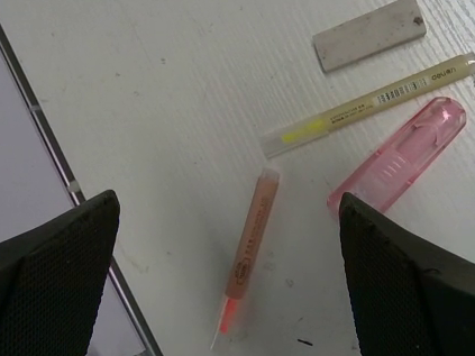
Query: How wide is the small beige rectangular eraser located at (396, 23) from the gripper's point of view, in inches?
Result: 0.8 inches
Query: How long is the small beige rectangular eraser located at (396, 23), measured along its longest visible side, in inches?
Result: 2.1 inches
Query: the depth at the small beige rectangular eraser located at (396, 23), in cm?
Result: 22.0 centimeters
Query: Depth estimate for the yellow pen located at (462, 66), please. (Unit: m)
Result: 0.214 meters
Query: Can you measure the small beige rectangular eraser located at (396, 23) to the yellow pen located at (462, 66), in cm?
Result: 3.8 centimeters
